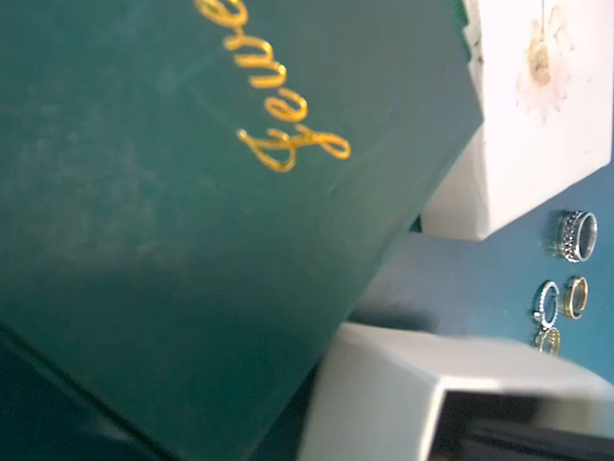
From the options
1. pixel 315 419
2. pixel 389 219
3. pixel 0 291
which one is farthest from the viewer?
pixel 315 419

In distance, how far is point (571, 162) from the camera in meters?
0.141

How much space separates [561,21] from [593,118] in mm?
38

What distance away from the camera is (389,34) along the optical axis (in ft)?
0.229

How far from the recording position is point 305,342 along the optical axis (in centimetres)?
6.8

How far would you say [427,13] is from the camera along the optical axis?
7.4 cm

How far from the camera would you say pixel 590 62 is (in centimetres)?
13.8

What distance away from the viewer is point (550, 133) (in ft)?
0.423

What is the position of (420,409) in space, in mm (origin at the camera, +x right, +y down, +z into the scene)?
(21, 31, 80)

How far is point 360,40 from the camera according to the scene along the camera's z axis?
0.066 metres

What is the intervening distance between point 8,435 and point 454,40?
104 millimetres

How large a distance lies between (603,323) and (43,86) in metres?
0.285

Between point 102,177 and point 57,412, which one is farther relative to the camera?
point 57,412

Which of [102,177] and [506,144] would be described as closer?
[102,177]

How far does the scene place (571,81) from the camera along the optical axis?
0.132 m

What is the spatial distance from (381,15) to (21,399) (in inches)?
3.42

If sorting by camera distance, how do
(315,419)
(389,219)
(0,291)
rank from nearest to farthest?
(0,291) → (389,219) → (315,419)

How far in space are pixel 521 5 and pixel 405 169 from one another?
6.7 cm

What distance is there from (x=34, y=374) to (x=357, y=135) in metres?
0.069

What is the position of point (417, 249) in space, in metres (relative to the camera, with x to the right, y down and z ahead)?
(0.034, 0.006, 0.136)

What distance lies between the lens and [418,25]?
0.241 ft

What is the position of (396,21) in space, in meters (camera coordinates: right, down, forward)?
(0.015, -0.032, 0.070)
